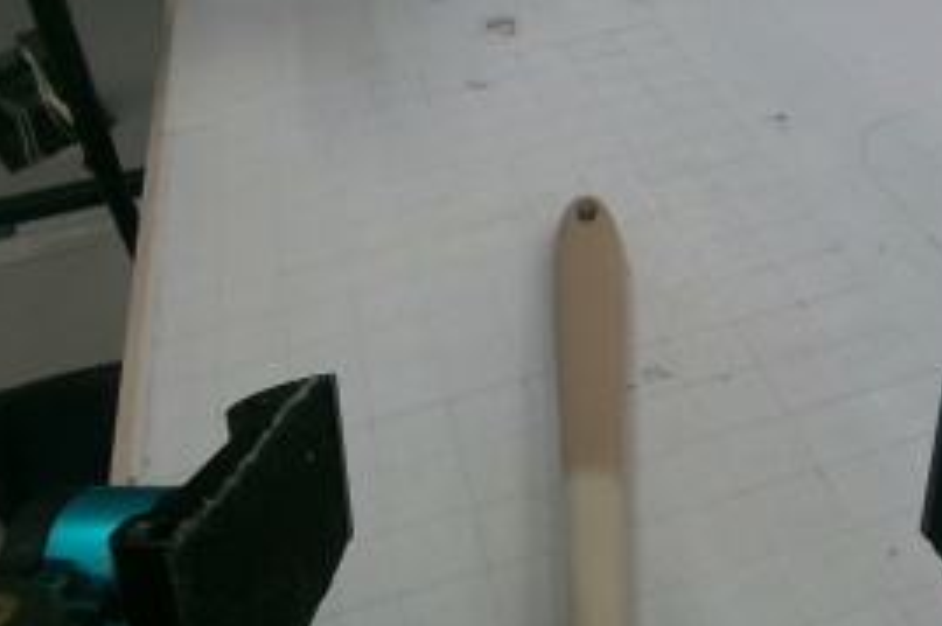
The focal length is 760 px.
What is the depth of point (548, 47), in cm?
36.6
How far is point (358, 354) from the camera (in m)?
0.251
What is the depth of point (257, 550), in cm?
7.6
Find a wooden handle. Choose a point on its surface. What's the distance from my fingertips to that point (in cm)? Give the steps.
Where the fingertips would meet: pixel (616, 431), depth ≈ 11.2 cm
Wooden handle: pixel (590, 250), depth ≈ 25.0 cm
Ahead = object depth − fingertip depth = 25.0 − 11.2 = 13.8 cm
Right of the fingertips ≈ 0.2 cm
Down from the fingertips ≈ -5.1 cm
Distance = √(ahead² + right² + down²) = √(13.8² + 0.2² + (-5.1)²) = 14.7 cm
